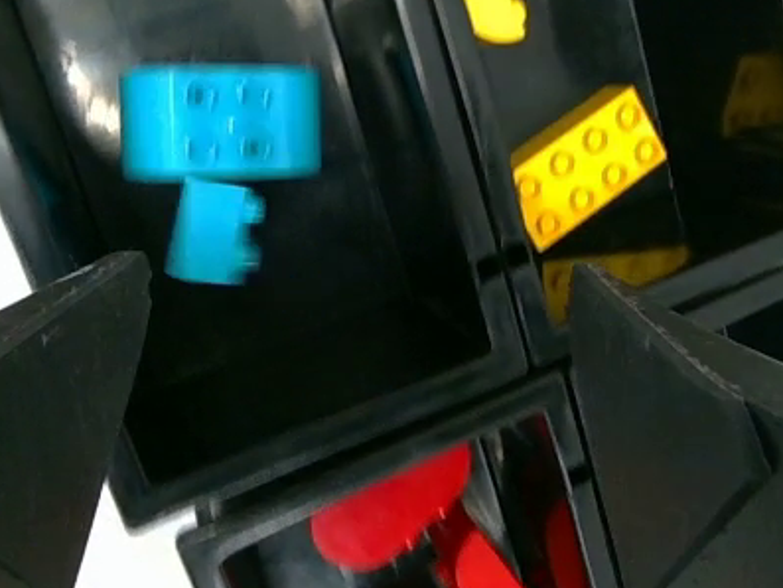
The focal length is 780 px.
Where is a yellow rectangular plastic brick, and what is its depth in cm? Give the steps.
Location: (602, 148)
Edges: (555, 124), (609, 202)
Span in pixels = √((609 − 555)² + (202 − 124)²) = 95 px
True span ≈ 3.6 cm
Depth = focal length × true span ÷ span in pixels = 780 × 3.6 ÷ 95 = 29.6 cm
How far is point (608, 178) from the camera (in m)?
0.295
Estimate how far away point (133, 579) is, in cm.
28.5
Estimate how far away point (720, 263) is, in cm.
24.4
